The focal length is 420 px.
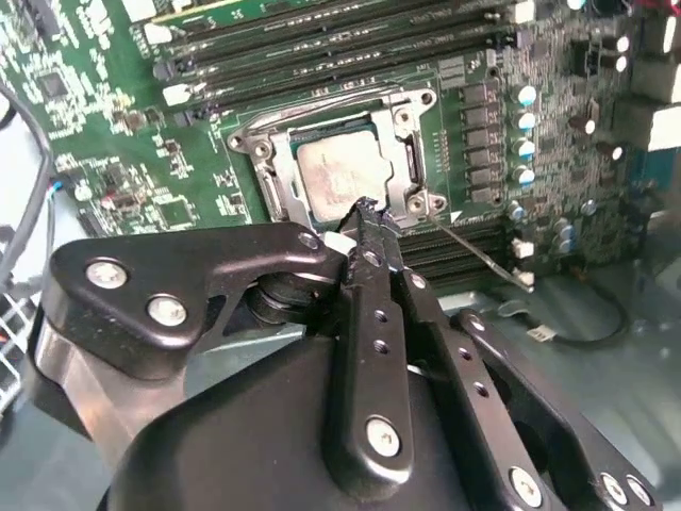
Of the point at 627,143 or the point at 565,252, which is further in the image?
the point at 565,252

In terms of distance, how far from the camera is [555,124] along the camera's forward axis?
20.7 centimetres

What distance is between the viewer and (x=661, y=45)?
0.177 meters

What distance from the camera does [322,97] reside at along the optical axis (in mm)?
197

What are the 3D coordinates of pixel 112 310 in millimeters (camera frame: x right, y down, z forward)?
(-34, 9, 64)

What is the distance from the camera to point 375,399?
2.67 inches

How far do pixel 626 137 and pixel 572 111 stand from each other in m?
0.028

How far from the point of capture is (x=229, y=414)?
0.061 metres

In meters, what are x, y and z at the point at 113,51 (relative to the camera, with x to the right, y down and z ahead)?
(-0.100, -0.090, 0.186)

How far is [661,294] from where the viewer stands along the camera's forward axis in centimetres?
19.6

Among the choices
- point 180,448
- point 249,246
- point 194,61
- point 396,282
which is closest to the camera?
point 180,448

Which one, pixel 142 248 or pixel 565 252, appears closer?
pixel 142 248

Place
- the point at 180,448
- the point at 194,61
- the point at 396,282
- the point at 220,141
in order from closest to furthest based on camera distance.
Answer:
the point at 180,448 → the point at 396,282 → the point at 194,61 → the point at 220,141

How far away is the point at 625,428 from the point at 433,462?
146 millimetres

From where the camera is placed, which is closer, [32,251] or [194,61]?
[194,61]

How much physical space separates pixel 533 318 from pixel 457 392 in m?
0.174

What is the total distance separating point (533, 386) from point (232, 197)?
171mm

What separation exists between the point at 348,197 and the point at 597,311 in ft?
0.475

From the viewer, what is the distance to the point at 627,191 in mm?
226

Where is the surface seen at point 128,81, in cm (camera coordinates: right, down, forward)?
(-9.7, -7.9, 19.3)

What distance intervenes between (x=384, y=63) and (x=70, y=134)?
6.09 inches

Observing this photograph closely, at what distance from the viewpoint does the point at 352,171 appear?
0.687 ft

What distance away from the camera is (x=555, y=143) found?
0.212 metres
